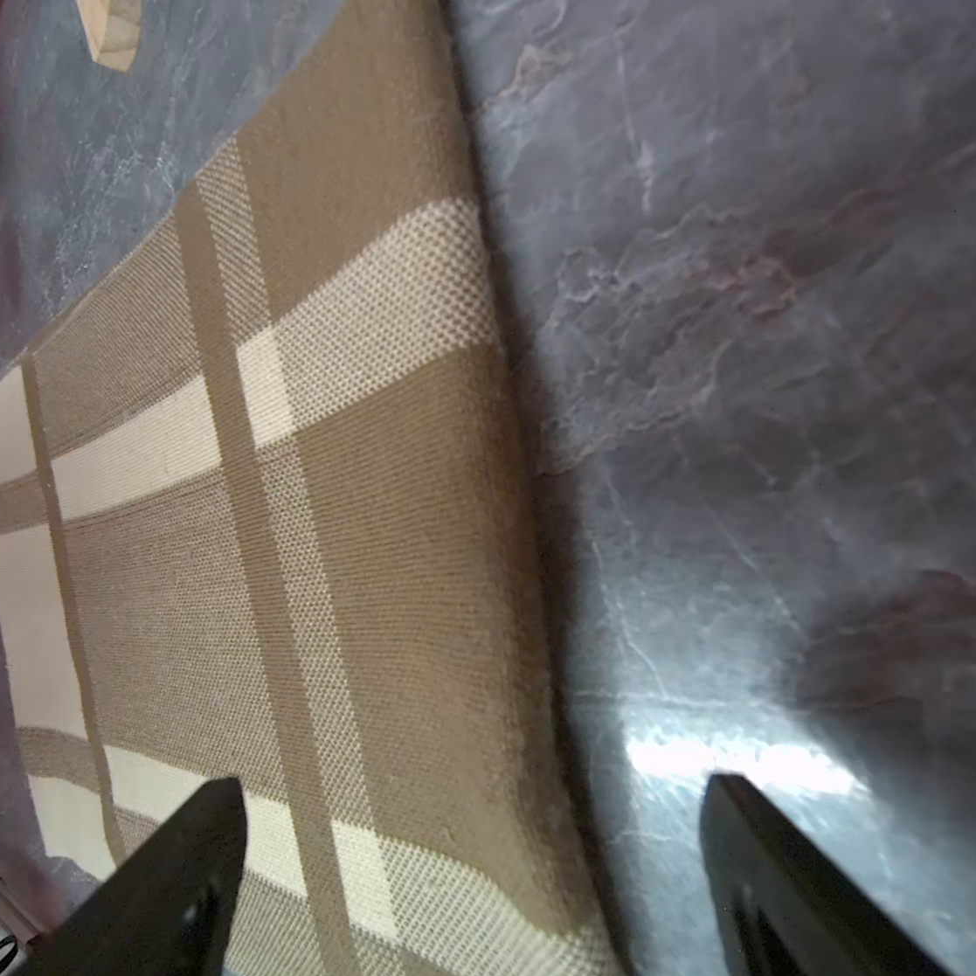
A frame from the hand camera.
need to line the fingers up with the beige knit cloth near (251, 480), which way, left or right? The beige knit cloth near (251, 480)? left.
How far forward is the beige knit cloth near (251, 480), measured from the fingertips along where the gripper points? About 113 millimeters, forward only.
